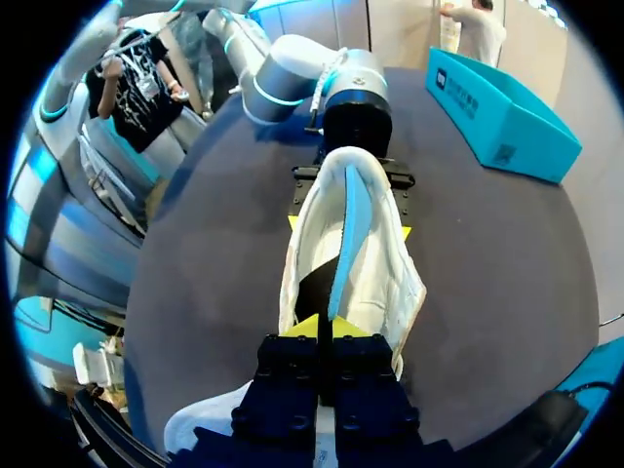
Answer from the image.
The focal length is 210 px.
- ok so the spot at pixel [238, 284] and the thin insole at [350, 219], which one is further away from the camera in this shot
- the spot at pixel [238, 284]
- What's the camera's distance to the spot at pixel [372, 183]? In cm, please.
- 13.3cm
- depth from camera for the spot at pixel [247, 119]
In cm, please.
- 42.1cm
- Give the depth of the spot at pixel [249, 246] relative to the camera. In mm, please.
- 252mm
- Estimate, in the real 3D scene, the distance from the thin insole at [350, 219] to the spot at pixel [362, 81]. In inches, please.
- 9.0in
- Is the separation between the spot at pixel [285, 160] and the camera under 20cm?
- no
